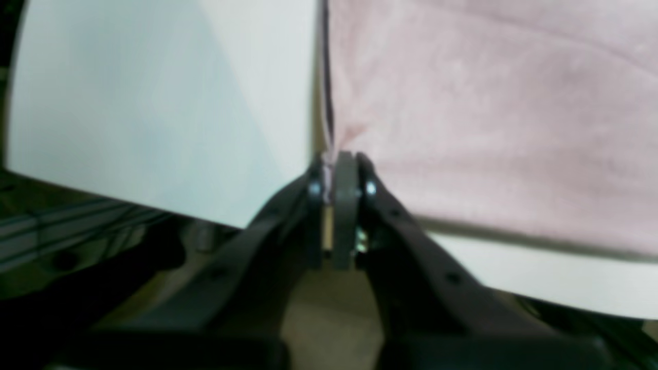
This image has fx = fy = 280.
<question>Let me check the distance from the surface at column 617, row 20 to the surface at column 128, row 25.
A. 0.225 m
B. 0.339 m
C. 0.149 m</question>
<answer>A</answer>
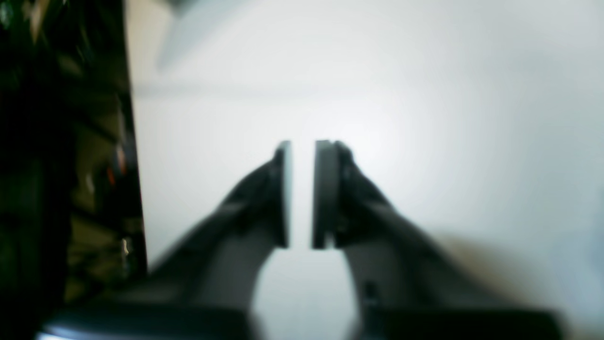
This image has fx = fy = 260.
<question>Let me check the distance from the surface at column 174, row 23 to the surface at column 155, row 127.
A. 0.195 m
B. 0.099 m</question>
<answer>A</answer>
